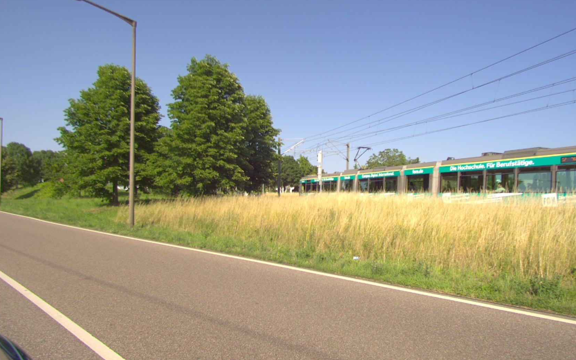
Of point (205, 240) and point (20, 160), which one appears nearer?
point (205, 240)

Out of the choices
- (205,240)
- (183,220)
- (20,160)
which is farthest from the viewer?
(20,160)

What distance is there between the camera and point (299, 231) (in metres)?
9.72

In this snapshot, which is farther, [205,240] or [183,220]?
[183,220]

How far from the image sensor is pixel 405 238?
8.23 meters

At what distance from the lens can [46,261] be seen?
25.7 feet

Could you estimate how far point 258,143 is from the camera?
3099 centimetres

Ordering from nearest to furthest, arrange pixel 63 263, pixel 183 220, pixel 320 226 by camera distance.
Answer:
1. pixel 63 263
2. pixel 320 226
3. pixel 183 220

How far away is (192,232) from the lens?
12.5m

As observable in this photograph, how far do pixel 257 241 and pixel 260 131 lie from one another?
22486mm

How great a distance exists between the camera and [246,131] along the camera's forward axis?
89.1ft

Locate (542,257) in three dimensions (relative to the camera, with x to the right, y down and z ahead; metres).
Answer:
(4.36, 1.29, 5.78)

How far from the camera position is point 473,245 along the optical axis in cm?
695

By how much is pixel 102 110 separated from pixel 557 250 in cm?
2771

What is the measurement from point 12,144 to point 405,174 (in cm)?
8493

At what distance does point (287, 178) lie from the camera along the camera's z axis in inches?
3074

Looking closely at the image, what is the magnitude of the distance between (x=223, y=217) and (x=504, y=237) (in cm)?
909

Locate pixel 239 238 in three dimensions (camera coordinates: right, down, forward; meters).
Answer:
(-1.51, 1.78, 10.83)

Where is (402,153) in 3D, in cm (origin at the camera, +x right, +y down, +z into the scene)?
(2635, -603, 7899)

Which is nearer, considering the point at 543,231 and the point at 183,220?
the point at 543,231

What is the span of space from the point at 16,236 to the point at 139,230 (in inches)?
163

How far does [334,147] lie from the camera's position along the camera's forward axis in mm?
40580

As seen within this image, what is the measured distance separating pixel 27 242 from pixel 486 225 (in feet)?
43.4
